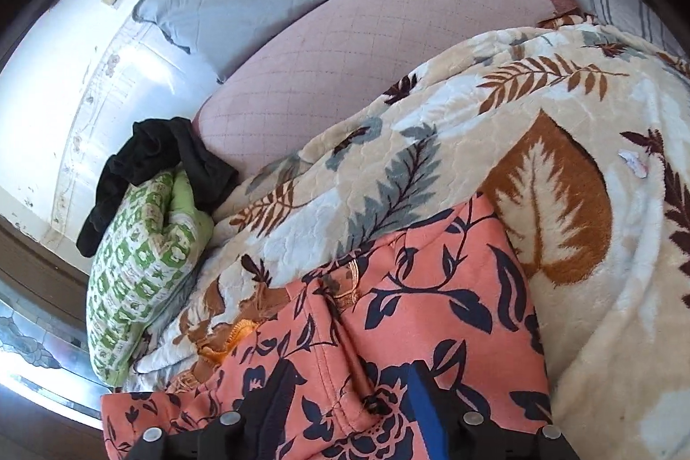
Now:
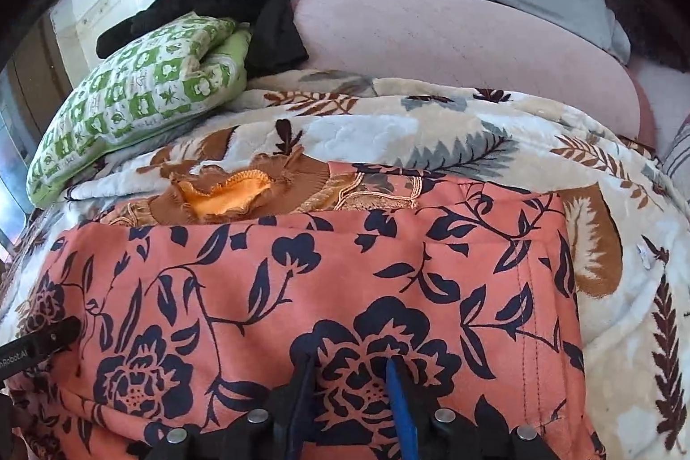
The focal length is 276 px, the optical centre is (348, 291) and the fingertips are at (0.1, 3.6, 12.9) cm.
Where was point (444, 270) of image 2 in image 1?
[382, 359]
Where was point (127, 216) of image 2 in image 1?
[182, 388]
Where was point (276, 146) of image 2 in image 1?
[252, 280]
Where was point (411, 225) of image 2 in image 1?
[353, 324]
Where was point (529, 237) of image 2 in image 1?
[456, 277]
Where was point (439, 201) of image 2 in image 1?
[374, 279]
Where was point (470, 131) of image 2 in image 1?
[387, 161]
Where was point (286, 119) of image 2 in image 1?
[247, 253]
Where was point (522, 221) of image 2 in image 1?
[446, 259]
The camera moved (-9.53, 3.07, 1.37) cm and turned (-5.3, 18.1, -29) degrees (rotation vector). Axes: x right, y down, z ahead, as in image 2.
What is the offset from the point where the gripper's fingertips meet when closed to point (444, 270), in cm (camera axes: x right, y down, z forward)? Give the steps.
In image 1: (382, 359)
Lens distortion: small
With the camera's turn undone = (382, 359) rotated by (5.3, -18.1, 29) degrees = (266, 321)
Shift in x = 266 - 444 = -178 px
Pixels from centre = 266 - 348 = -82 px
Depth = (focal length * move right - pixels from centre * move ahead) / shift = (276 * (-9.53) - (-82) * 1.37) / (-178) = (-2630.28 - (-112.34)) / (-178) = -2517.94 / (-178) = 14.1 cm
Right of the camera ≈ 5.1 cm
Down from the camera ≈ -1.1 cm
From the fingertips = (right, down, depth) - fingertips = (5.1, -1.1, 14.1) - (0.1, 3.6, 12.9) = (5.0, -4.7, 1.2) cm
Between the fingers? no
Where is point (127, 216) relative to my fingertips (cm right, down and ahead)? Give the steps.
In image 1: (182, 388)
Lens distortion: noticeable, but triangulation still works here
With the camera's turn undone = (182, 388) rotated by (5.3, -18.1, 29) degrees = (4, 242)
Shift in x = 4 - 127 = -123 px
Pixels from centre = 4 - 348 = -344 px
Depth = (focal length * move right - pixels from centre * move ahead) / shift = (276 * (-9.53) - (-344) * 1.37) / (-123) = (-2630.28 - (-471.28)) / (-123) = -2159 / (-123) = 17.6 cm
Right of the camera ≈ -19.3 cm
Down from the camera ≈ -6.5 cm
From the fingertips = (right, down, depth) - fingertips = (-19.3, -6.5, 17.6) - (0.1, 3.6, 12.9) = (-19.4, -10.1, 4.7) cm
Between the fingers? no
